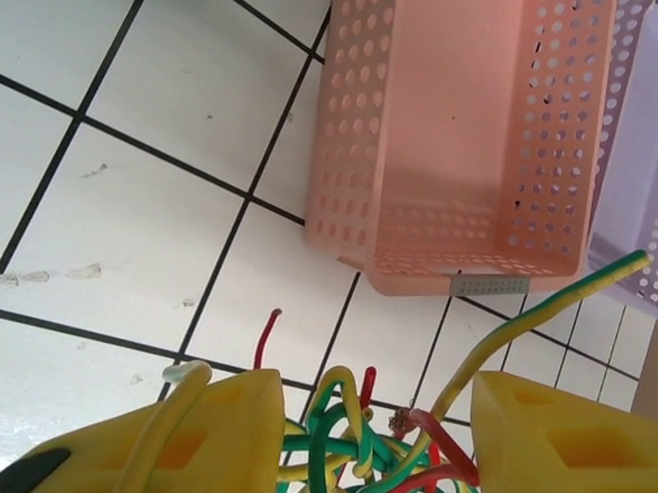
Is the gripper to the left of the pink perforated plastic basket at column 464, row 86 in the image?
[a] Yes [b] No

[a] Yes

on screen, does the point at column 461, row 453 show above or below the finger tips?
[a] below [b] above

[a] below

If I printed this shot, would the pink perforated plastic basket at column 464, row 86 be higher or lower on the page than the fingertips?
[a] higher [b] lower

[a] higher

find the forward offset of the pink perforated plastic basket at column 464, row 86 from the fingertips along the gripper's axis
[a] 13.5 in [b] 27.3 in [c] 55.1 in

[a] 13.5 in

